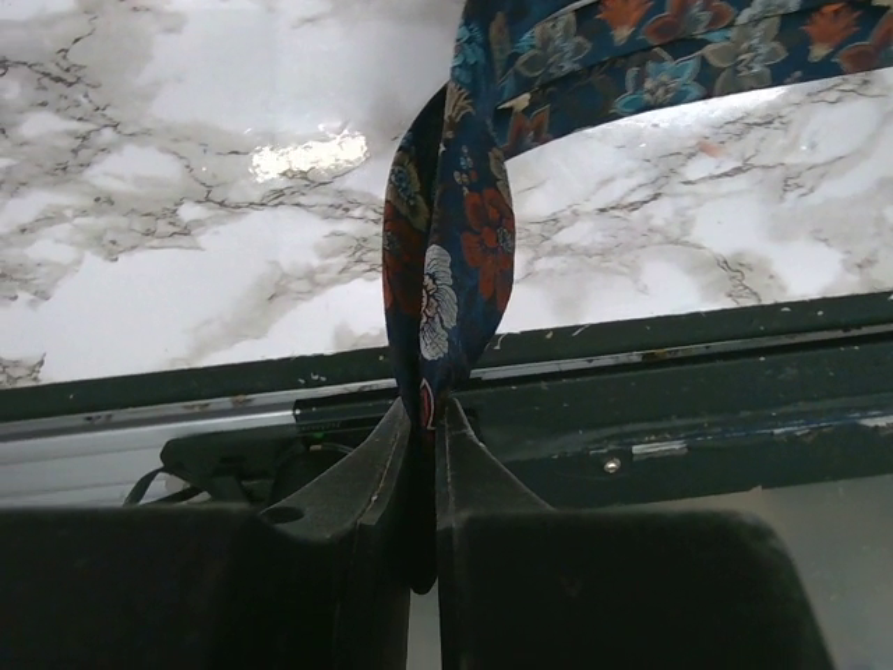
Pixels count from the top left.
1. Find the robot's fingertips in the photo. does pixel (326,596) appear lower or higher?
Lower
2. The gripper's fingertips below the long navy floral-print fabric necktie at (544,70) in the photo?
Yes
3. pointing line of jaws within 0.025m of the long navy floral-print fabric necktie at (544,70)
No
